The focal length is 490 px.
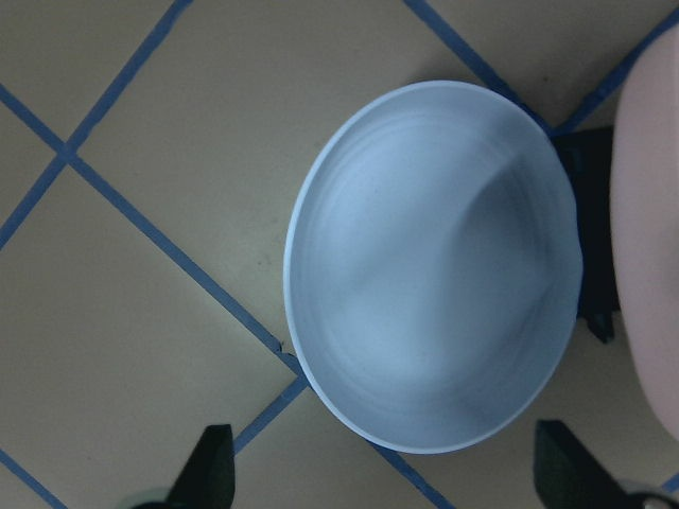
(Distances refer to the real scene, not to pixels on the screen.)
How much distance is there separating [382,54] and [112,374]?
12.06 inches

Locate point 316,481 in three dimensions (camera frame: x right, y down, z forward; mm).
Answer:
(-20, 175, 381)

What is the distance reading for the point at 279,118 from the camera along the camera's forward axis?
331 mm

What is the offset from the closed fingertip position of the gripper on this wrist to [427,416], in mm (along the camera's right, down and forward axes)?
(38, 38, 135)

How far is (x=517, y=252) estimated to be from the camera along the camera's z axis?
0.314 metres

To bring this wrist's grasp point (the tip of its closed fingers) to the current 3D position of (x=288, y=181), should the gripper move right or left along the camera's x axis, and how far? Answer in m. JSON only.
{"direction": "left", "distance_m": 0.050}

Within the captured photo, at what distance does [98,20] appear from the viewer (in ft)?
1.079

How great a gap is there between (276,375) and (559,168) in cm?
23.9

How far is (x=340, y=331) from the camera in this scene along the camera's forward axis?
30.8 centimetres

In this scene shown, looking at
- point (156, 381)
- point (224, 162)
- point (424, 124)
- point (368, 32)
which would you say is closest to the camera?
point (424, 124)

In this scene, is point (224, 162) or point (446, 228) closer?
point (446, 228)

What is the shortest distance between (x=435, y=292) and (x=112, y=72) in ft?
0.865

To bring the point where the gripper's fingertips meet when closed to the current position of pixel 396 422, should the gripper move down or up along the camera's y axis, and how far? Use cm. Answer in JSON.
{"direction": "down", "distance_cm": 3.9}

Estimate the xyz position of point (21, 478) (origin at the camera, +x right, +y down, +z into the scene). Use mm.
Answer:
(-265, 184, 405)

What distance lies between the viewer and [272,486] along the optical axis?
38.5 cm

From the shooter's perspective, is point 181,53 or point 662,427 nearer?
point 181,53

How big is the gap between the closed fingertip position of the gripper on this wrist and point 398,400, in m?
0.146

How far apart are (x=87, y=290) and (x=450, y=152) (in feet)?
0.915

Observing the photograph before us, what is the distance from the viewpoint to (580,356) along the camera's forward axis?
1.130 ft

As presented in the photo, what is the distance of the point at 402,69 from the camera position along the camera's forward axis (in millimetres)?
318

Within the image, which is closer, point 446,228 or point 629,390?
point 446,228

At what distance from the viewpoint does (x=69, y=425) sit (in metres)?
0.391

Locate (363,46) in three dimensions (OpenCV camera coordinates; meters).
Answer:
(0.014, -0.136, 0.317)

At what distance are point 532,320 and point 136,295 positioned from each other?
0.912ft

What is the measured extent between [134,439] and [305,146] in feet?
0.869

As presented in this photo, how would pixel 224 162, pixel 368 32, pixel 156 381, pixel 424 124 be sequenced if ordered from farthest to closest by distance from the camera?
pixel 156 381
pixel 224 162
pixel 368 32
pixel 424 124

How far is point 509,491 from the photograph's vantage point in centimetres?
36.9
